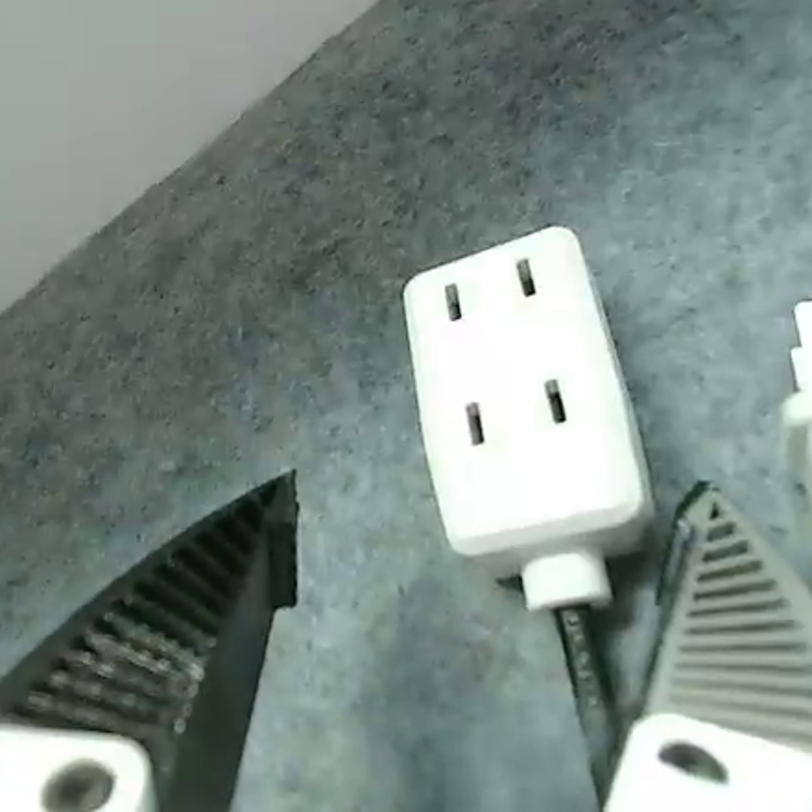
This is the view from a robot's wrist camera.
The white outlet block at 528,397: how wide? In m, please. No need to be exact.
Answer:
0.03 m
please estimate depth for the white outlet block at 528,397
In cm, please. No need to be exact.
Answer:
11 cm
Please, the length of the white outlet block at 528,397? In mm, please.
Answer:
53 mm
